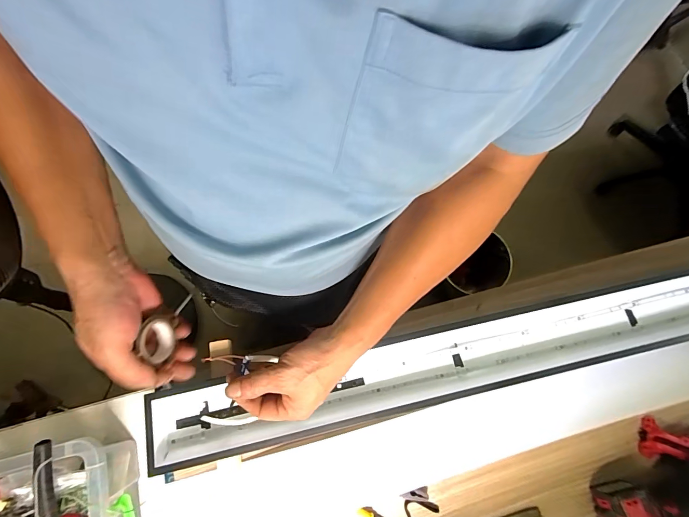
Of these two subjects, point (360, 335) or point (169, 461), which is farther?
point (169, 461)

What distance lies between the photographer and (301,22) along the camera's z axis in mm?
146

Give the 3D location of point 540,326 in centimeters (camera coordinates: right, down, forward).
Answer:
(31.5, 11.0, 54.6)

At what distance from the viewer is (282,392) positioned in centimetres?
33.1

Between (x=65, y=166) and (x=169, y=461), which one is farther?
(x=169, y=461)

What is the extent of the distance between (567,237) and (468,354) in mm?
1193

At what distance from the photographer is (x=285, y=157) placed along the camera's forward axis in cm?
21.1

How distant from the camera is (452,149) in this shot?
0.201 meters

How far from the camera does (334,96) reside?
0.573ft

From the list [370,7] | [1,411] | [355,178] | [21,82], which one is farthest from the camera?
[1,411]

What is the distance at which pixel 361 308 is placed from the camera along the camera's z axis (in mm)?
330

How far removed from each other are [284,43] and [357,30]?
0.110ft

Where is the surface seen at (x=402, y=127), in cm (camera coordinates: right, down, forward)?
(3.1, -7.0, 18.5)

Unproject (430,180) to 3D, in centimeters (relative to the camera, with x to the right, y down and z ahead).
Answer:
(5.7, -5.2, 22.6)

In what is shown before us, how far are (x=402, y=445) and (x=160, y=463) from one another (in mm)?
343

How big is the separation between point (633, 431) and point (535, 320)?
223 millimetres

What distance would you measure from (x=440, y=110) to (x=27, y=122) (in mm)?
319

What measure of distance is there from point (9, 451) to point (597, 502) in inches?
34.30

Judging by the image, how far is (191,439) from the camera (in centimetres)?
45.9

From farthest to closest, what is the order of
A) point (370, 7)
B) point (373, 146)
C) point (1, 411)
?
point (1, 411)
point (373, 146)
point (370, 7)

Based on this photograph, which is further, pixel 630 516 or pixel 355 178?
pixel 630 516

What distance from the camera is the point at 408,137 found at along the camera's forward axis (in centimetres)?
19.2

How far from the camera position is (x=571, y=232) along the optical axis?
143.0cm
